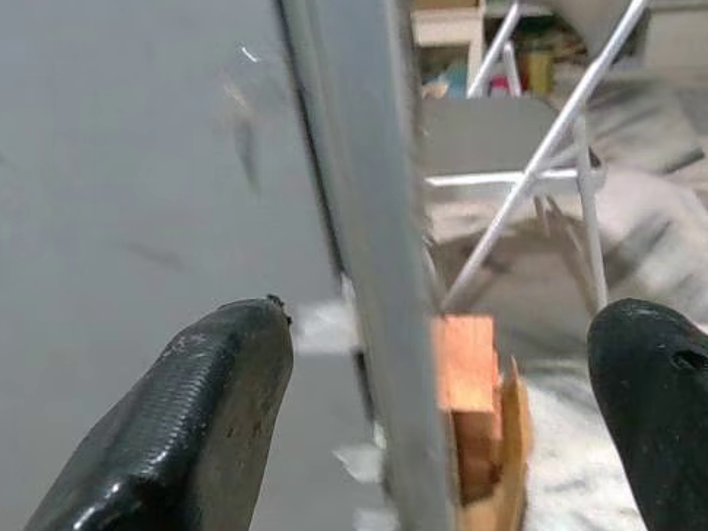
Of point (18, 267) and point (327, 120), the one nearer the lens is point (327, 120).
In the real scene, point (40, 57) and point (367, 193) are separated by 12.8 centimeters, point to point.
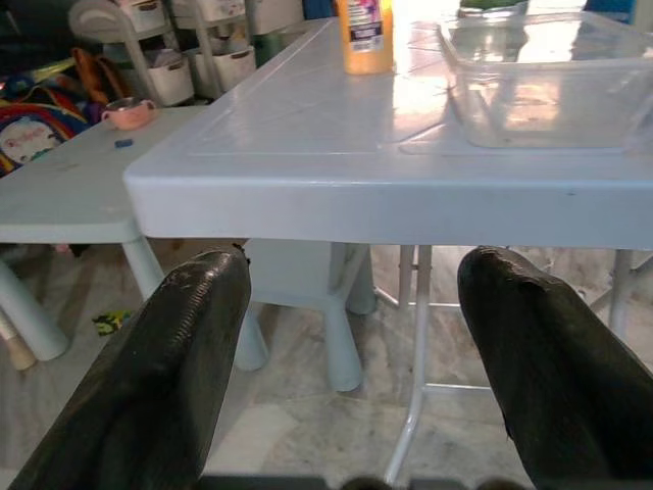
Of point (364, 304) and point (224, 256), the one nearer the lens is point (224, 256).
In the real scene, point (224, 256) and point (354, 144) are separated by 20.1 centimeters, point to point.
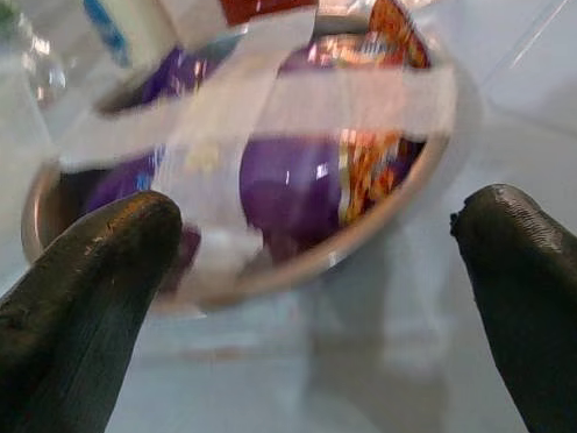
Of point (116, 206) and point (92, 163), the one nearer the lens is point (116, 206).
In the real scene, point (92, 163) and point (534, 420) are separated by 15.9 centimeters, point to point.
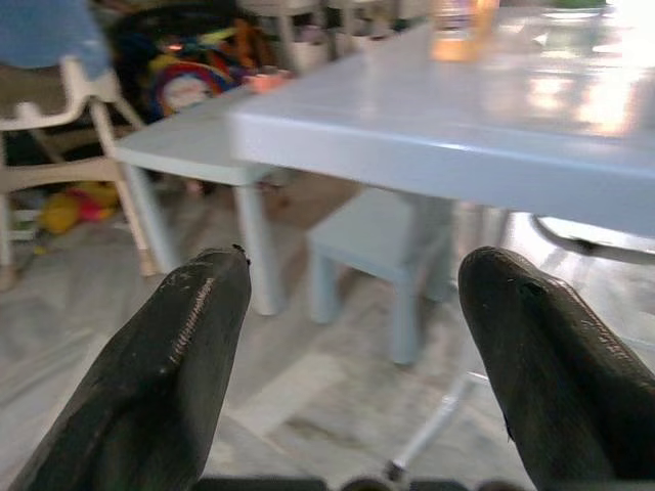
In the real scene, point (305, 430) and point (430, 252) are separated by 46.9 centimeters, point to point.
